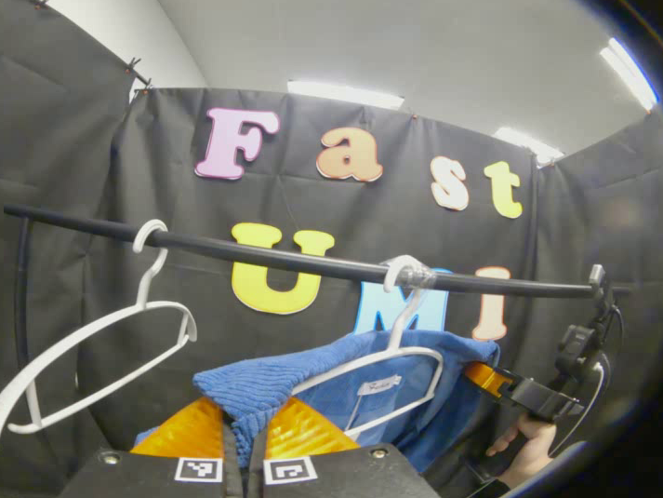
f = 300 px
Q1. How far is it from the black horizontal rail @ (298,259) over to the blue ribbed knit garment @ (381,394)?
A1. approximately 20.1 cm

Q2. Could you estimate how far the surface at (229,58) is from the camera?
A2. approximately 237.0 cm

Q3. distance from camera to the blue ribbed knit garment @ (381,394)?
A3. approximately 29.9 cm

